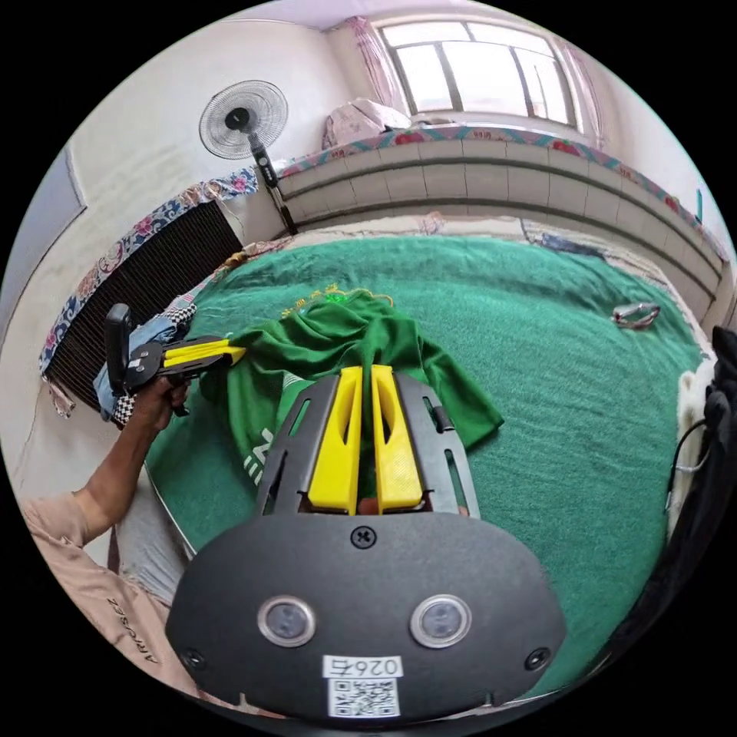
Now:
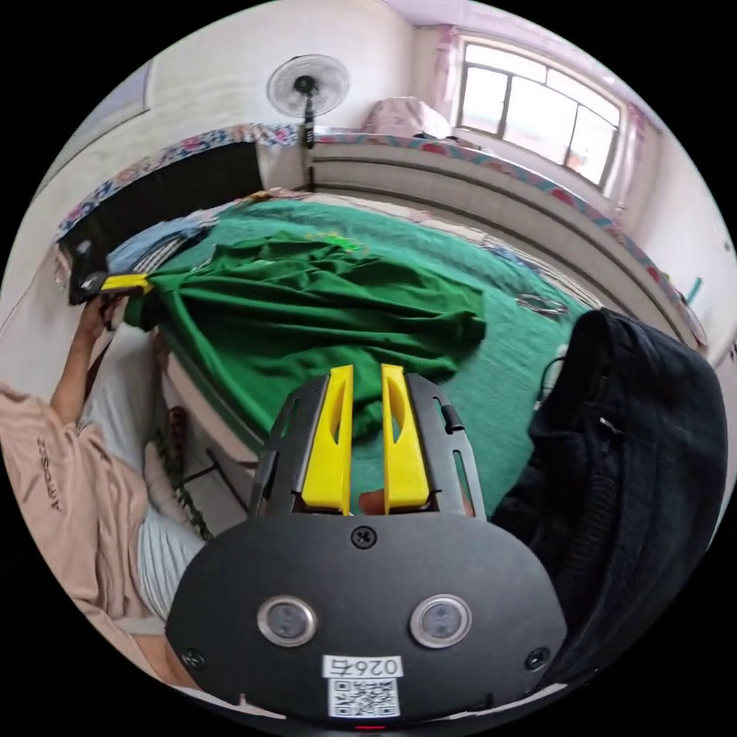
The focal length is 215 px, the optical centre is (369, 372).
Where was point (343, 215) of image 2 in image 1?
[337, 254]
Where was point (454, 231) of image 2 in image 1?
[485, 230]
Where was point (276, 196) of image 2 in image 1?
[254, 253]
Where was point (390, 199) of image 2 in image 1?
[381, 213]
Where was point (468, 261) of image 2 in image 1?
[537, 276]
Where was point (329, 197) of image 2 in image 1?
[314, 235]
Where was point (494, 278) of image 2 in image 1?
[578, 293]
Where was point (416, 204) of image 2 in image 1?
[415, 209]
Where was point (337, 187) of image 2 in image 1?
[320, 219]
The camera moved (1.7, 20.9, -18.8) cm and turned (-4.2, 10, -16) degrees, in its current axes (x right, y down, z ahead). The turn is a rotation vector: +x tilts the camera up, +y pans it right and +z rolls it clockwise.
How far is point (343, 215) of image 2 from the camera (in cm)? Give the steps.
Same point in image 1: (337, 254)
Lens distortion: too large to triangulate
Depth ≈ 69.2 cm
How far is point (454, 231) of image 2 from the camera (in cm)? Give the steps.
Same point in image 1: (485, 230)
Lens distortion: too large to triangulate
Depth ≈ 71.4 cm
